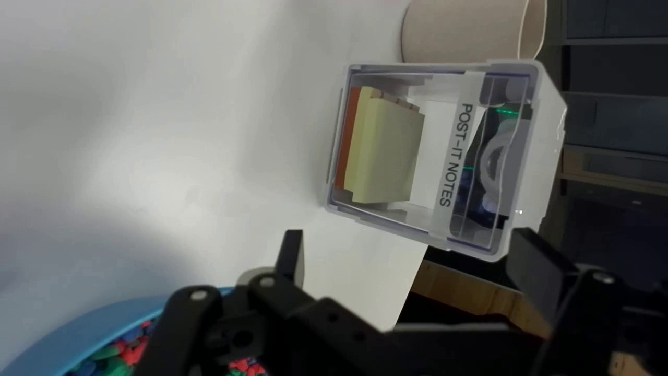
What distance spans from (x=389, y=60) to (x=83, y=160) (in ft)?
0.83

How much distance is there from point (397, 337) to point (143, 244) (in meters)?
0.15

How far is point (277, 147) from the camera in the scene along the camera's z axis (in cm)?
25.4

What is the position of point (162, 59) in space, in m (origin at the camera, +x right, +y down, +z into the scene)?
(-0.083, -0.063, 0.182)

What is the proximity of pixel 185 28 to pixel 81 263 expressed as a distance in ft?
0.40

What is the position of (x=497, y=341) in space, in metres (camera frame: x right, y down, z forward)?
(0.039, 0.036, 0.093)

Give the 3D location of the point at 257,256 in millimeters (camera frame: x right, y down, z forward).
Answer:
(-54, 44, 259)

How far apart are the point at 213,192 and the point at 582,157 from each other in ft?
18.56

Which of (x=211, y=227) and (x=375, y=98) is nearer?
(x=211, y=227)

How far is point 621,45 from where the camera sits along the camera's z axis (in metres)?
3.77

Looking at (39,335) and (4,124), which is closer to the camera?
(4,124)

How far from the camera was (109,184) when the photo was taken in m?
0.17

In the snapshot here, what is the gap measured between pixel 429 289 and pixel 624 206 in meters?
4.26

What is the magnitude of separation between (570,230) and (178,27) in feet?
18.98

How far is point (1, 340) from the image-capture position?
0.508 feet

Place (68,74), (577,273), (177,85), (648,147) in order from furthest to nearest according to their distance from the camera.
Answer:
(648,147) → (177,85) → (68,74) → (577,273)

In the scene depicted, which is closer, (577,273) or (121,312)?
(577,273)

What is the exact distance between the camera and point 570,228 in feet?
16.46

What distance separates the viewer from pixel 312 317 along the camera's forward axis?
9.2cm

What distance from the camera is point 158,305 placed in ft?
0.59

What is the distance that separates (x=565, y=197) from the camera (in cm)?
513.9

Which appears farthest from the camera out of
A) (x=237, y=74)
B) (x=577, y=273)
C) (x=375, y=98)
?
(x=375, y=98)

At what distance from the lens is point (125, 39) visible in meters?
0.17
